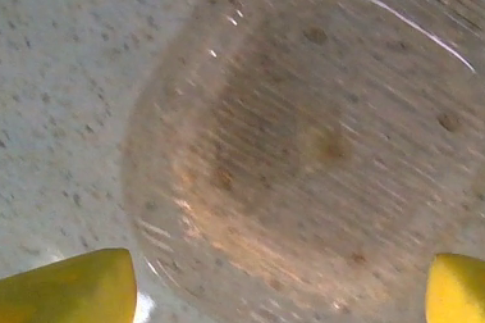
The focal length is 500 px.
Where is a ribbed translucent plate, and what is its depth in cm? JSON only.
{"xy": [344, 122], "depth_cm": 19.1}
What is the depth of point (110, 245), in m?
0.193
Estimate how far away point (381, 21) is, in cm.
18.7
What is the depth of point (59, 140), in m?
0.188
